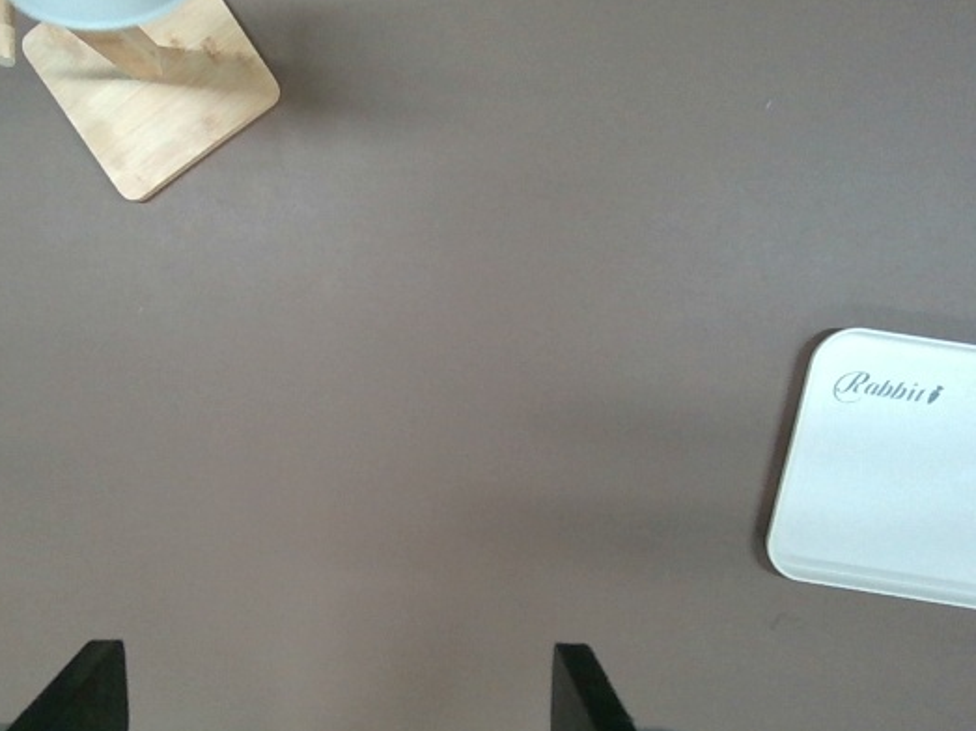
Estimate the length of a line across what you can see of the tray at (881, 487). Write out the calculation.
Real size ≈ 22.2 cm
Edge pixels: (867, 591), (906, 337)
Size in the image = √((906 − 867)² + (591 − 337)²) = 257 px
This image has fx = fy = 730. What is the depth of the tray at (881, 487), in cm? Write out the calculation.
Distance = focal length × real size / size in the image = 730 × 22.2 / 257 = 63.1 cm
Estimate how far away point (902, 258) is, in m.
0.59
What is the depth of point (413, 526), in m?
0.65
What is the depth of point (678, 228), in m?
0.59
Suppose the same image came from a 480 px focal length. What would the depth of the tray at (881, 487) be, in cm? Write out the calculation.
Distance = focal length × real size / size in the image = 480 × 22.2 / 257 = 41.5 cm
